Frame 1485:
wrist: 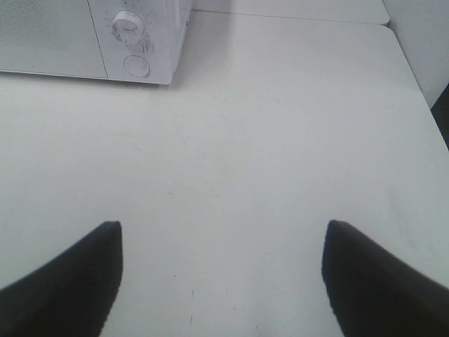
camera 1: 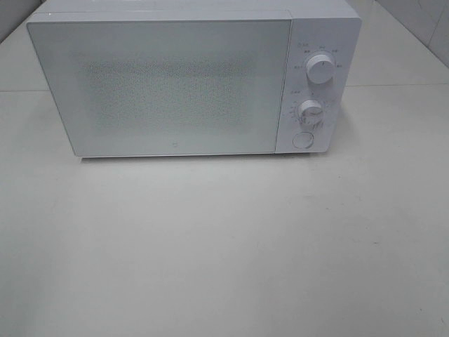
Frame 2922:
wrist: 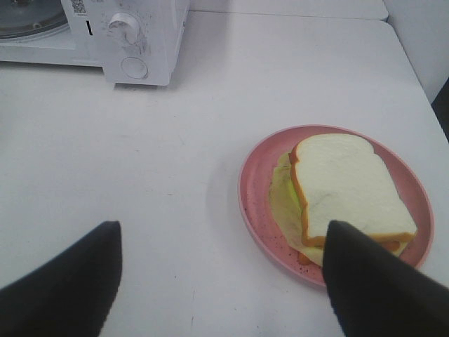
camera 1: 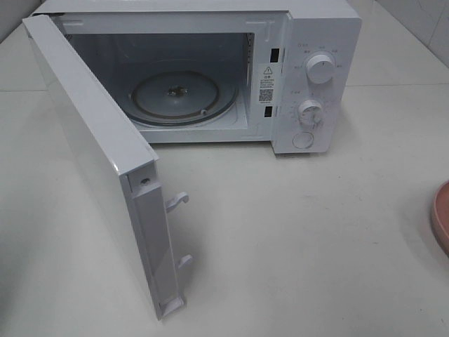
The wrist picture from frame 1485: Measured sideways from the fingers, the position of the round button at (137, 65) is 113 millimeters to the left.
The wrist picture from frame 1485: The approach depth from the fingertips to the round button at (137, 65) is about 406 millimeters.
